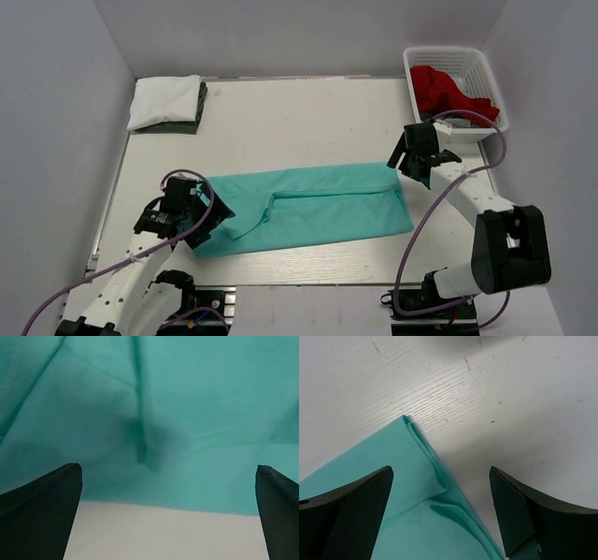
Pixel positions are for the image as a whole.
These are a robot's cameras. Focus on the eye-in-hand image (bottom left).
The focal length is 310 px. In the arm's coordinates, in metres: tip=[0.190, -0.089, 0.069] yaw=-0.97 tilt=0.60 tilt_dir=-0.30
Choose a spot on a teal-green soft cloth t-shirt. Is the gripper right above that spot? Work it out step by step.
Teal-green soft cloth t-shirt: pixel (248, 362)
Going straight down, the gripper lands at: (125, 422)
Offset right in the picture ≈ 0.089 m
Offset up in the picture ≈ 0.026 m
Picture right, in the arm's axes = (cos(yaw), sin(yaw)) = (cos(-0.97), sin(-0.97)) = (0.565, -0.825)
Picture up, in the arm's axes = (-sin(yaw), cos(yaw)) = (0.825, 0.565)
Move = offset right · picture right + offset up · picture up = 0.089 · (0.565, -0.825) + 0.026 · (0.825, 0.565) = (0.072, -0.059) m
Target = tip + move = (0.190, -0.089) + (0.072, -0.059) = (0.262, -0.148) m
Distance to move = √(0.072² + (-0.059)²) = 0.093 m
Lined up (within 0.02 m)? 0.093 ≥ 0.02, so no
